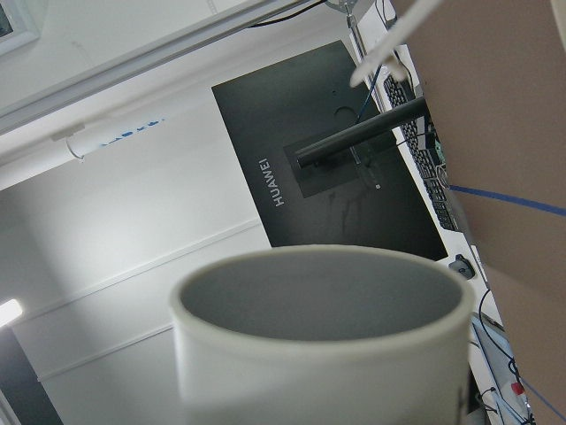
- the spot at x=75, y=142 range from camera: 210cm
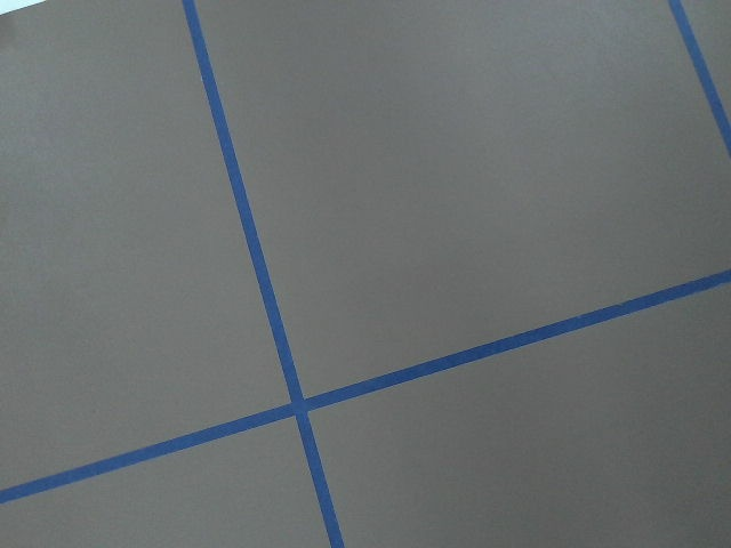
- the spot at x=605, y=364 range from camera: 42cm
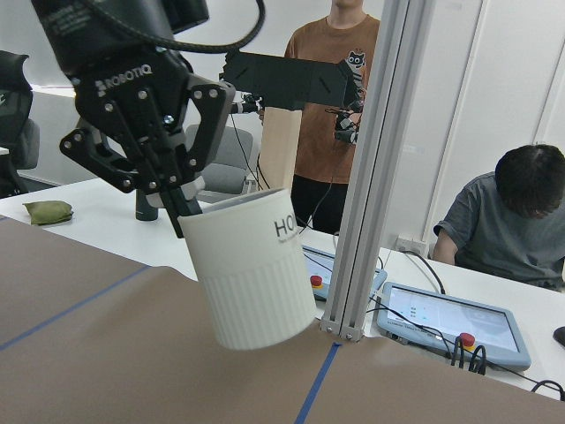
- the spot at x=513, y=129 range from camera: 219cm
